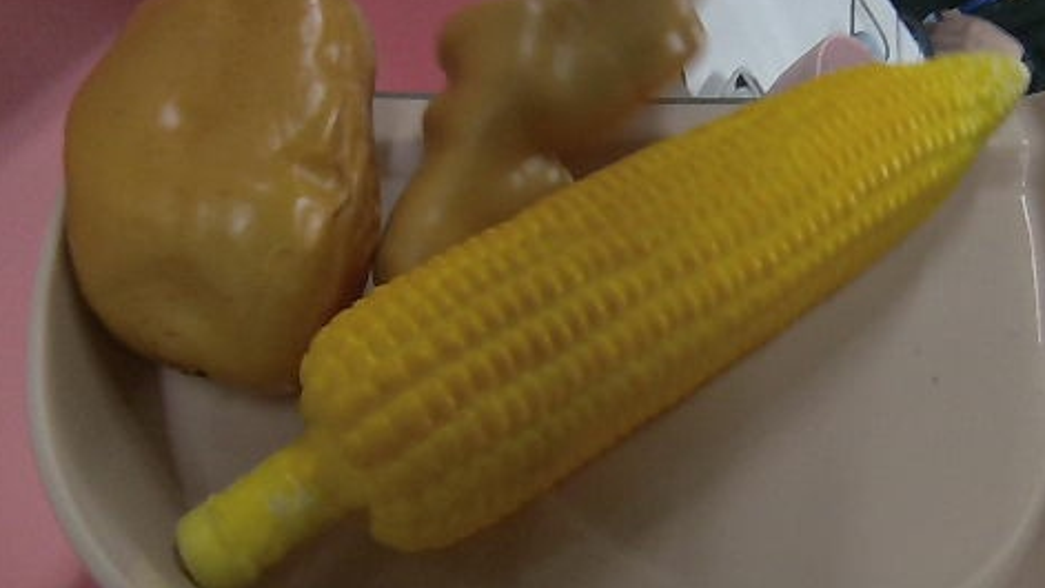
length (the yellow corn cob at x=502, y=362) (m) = 0.18
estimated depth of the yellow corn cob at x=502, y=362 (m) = 0.16
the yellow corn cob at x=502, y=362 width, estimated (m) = 0.04
